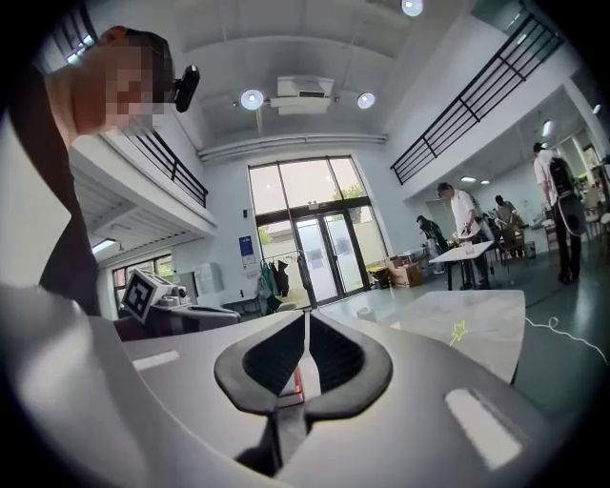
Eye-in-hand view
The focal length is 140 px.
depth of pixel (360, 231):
4.02 meters.
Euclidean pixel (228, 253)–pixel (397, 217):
4.82 meters.
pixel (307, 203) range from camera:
3.96 meters.
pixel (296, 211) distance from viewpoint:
3.86 meters.
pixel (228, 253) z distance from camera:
3.16 meters.
